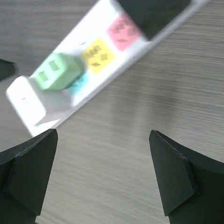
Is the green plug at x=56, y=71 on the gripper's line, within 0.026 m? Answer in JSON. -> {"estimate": false}
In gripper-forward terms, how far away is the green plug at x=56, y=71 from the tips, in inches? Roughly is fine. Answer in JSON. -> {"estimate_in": 3}
